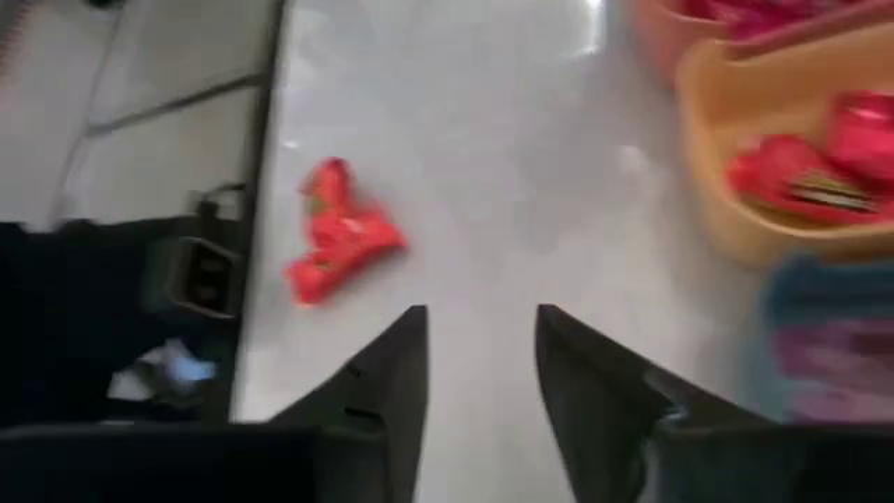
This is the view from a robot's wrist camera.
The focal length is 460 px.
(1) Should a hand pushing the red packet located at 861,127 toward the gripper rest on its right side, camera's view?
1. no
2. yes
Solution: 2
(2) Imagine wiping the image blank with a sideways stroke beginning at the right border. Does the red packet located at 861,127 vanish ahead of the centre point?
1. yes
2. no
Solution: 1
